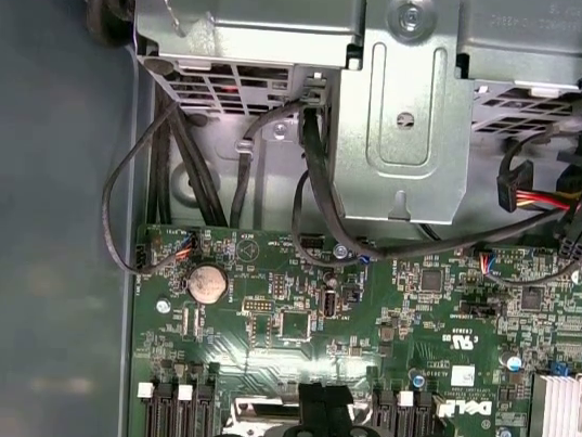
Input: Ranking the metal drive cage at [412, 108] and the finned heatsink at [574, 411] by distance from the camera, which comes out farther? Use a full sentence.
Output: Given the metal drive cage at [412, 108] and the finned heatsink at [574, 411], the farther one from the lens is the finned heatsink.
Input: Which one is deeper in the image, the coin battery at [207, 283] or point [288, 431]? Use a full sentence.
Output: Of point [288, 431] and the coin battery at [207, 283], the one with the larger depth is the coin battery at [207, 283].
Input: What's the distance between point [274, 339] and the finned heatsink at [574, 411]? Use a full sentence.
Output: The Euclidean distance from point [274, 339] to the finned heatsink at [574, 411] measures 17.1 cm.
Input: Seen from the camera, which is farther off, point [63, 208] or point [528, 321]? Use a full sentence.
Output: Between point [528, 321] and point [63, 208], the one that lies farther from the camera is point [528, 321].
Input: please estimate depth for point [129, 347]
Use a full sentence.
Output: The distance from the camera to point [129, 347] is 23.1 cm.
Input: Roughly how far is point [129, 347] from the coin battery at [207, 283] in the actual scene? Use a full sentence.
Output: Point [129, 347] and the coin battery at [207, 283] are 5.7 cm apart.
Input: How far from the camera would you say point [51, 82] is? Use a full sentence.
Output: The camera is separated from point [51, 82] by 14.7 cm.
